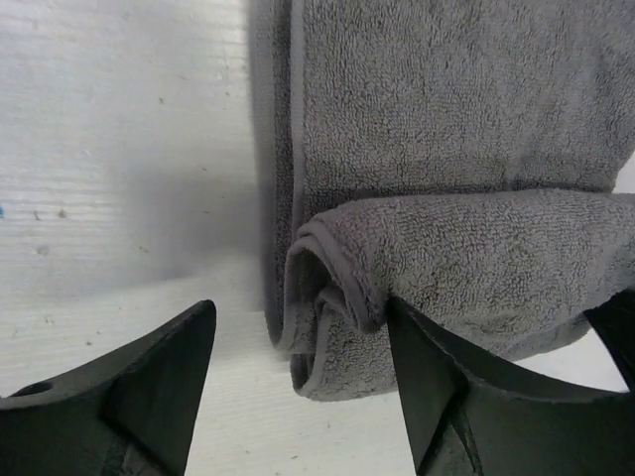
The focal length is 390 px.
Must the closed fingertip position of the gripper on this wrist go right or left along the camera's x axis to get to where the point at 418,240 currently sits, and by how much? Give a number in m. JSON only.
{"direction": "right", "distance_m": 0.041}

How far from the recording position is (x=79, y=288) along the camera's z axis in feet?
0.501

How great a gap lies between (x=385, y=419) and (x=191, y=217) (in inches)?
7.29

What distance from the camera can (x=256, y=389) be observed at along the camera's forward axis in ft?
0.673

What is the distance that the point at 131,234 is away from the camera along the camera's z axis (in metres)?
0.151

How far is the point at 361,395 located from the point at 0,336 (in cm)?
15.1

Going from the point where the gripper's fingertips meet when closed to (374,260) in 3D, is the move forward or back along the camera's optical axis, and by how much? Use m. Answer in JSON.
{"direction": "back", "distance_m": 0.021}

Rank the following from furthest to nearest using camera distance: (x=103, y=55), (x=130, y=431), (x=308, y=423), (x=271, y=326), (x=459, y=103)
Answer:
(x=308, y=423)
(x=271, y=326)
(x=459, y=103)
(x=103, y=55)
(x=130, y=431)

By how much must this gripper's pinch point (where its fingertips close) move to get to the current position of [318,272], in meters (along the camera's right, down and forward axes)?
(0.006, -0.013, 0.000)

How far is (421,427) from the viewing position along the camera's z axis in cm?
10.6

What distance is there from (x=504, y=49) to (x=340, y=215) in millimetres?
105

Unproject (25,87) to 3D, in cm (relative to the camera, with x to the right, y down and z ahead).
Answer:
(-9.5, -4.9, 12.2)

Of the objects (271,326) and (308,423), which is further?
(308,423)

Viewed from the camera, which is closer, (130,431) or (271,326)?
(130,431)

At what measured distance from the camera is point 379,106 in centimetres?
15.1

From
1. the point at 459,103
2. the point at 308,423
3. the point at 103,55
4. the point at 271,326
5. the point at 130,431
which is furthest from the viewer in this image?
the point at 308,423

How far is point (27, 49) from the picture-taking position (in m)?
0.118

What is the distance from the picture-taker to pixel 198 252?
163 millimetres

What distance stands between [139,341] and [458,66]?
0.152 metres

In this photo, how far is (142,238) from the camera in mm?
153

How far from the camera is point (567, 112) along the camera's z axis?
18.4 cm

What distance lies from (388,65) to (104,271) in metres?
0.137

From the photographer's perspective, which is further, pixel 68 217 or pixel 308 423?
pixel 308 423

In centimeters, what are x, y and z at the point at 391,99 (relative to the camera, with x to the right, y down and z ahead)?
(2.6, -5.6, 15.1)

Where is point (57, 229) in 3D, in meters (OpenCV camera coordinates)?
(-0.099, -0.004, 0.141)

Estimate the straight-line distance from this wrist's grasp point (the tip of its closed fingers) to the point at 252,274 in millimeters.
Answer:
38

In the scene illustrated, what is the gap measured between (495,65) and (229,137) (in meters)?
0.115
